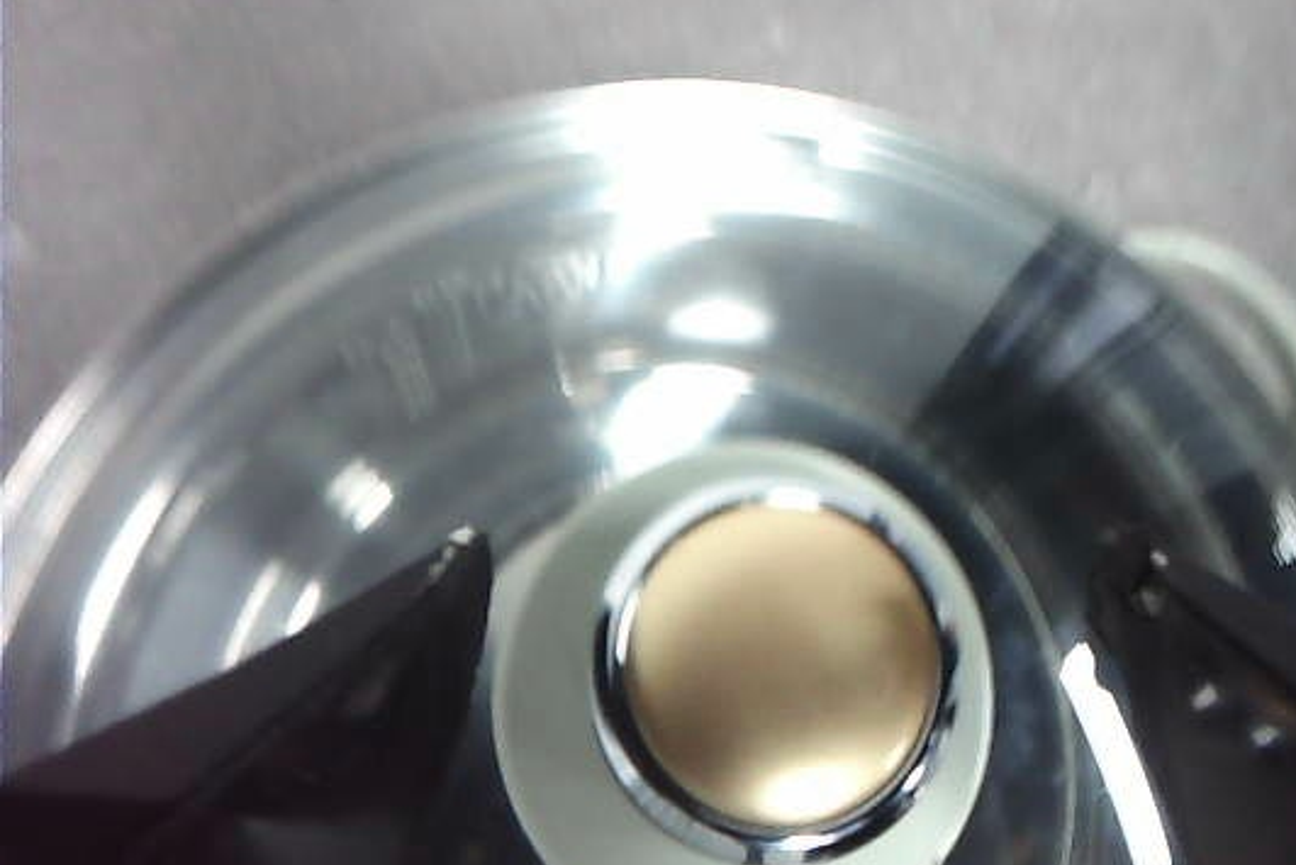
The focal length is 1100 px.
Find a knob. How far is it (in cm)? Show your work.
Location: (775, 693)
Opposite edges: (665, 550), (894, 779)
Size in the image = √((894 − 665)² + (779 − 550)²) = 324 px
Physical size ≈ 3.9 cm
Depth = focal length × physical size ÷ size in the image = 1100 × 3.9 ÷ 324 = 13.2 cm
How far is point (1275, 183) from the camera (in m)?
0.416
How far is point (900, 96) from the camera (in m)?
0.404
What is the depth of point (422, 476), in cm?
24.3
